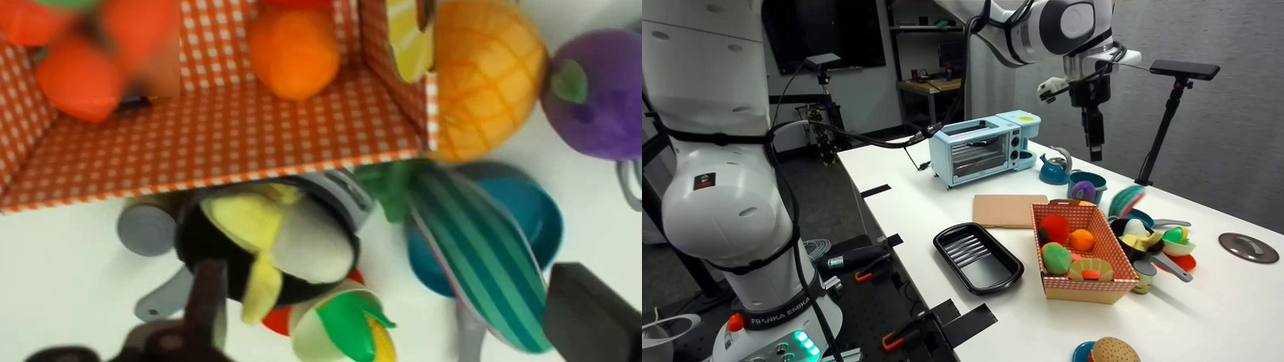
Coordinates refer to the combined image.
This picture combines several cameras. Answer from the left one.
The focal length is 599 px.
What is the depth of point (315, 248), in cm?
37.8
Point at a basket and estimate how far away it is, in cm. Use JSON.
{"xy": [226, 143], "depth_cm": 36.0}
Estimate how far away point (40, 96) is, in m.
0.393
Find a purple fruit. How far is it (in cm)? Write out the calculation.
Location: (617, 93)
Edge pixels: (600, 158), (633, 31)
Span in the image = √((633 - 600)² + (158 - 31)²) = 131 px
True span ≈ 6.8 cm
Depth = focal length · true span / span in the image = 599 · 6.8 / 131 = 31.1 cm
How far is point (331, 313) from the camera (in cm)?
46.8
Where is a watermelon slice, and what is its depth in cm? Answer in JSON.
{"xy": [477, 262], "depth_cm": 32.9}
